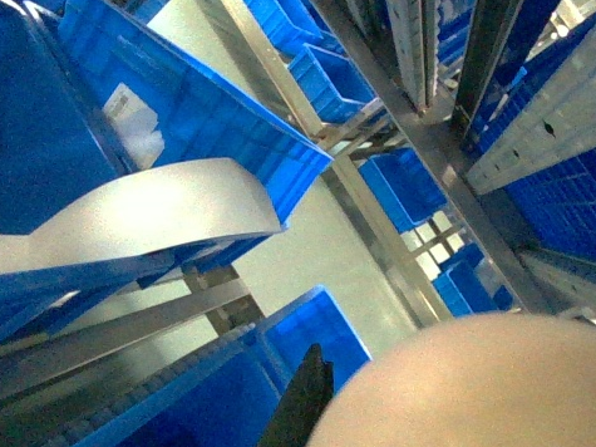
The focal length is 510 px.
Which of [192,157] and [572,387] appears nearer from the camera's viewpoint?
[572,387]

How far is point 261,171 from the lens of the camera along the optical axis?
0.649m

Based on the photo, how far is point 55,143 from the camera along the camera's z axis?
0.570m

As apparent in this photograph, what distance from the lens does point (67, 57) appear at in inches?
24.81

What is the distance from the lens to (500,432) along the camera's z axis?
65 millimetres

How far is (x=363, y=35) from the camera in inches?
35.60

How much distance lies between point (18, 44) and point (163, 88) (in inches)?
6.28

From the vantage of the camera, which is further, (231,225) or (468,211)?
(468,211)

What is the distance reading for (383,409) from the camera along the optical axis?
0.075 m

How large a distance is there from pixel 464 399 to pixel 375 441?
14mm

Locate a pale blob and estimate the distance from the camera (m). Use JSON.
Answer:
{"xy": [505, 430], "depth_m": 0.065}

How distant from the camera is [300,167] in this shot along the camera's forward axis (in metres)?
0.775

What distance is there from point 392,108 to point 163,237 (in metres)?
0.495

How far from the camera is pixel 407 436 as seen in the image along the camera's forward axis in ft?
0.226

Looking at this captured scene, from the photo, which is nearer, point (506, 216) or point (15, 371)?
point (15, 371)

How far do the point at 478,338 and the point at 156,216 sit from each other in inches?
18.30

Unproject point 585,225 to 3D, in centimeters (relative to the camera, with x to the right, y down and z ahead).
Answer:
(29.2, 0.2, 50.4)

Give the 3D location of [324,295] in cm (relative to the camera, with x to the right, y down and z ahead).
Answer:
(5.2, 14.2, 98.2)
